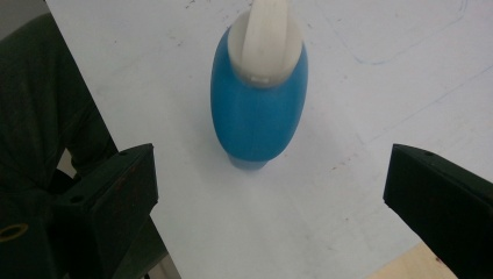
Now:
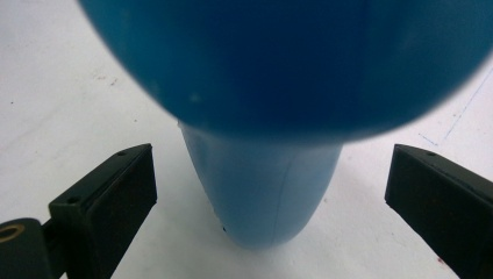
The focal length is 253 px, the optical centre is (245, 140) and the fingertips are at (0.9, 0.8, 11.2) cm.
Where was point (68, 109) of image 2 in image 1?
[149, 56]
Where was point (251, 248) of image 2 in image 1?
[240, 170]
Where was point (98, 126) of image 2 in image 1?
[167, 74]
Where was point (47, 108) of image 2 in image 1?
[137, 52]
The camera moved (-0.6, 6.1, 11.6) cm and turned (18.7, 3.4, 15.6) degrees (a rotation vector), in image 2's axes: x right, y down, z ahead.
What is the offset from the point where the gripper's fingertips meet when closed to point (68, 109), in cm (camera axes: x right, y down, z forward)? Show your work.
In image 1: (149, 56)
Lens distortion: small
Corrected for the turn = (149, 56) rotated by (-18.7, -3.4, -15.6) degrees = (127, 170)
Disparity in y = 170 - 109 = 61 px
Pixels from centre = 170 - 140 = 30 px
Depth = (focal length * move down - pixels from centre * move ahead) / disparity = (253 * 6.1 - 30 * 11.6) / 61 = (1543.3 - 348) / 61 = 1195.3 / 61 = 19.6 cm
Right of the camera ≈ -13.9 cm
Down from the camera ≈ -2.4 cm
Offset = (right, down, depth) - fingertips = (-13.9, -2.4, 19.6) - (0.9, 0.8, 11.2) = (-14.8, -3.2, 8.4) cm
Between the fingers? no
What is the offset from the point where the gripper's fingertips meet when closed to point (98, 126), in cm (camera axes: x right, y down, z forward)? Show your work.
In image 1: (167, 74)
Lens distortion: small
Corrected for the turn = (167, 74) rotated by (-18.7, -3.4, -15.6) degrees = (148, 182)
Disparity in y = 182 - 126 = 56 px
Pixels from centre = 182 - 140 = 42 px
Depth = (focal length * move down - pixels from centre * move ahead) / disparity = (253 * 6.1 - 42 * 11.6) / 56 = (1543.3 - 487.2) / 56 = 1056.1 / 56 = 18.9 cm
Right of the camera = (x - centre x) * depth / focal length = (98 - 245) * 18.9 / 253 = -11.0 cm
Down from the camera = (y - centre y) * depth / focal length = (126 - 140) * 18.9 / 253 = -1.0 cm
Offset = (right, down, depth) - fingertips = (-11.0, -1.0, 18.9) - (0.9, 0.8, 11.2) = (-11.9, -1.8, 7.7) cm
Between the fingers? no
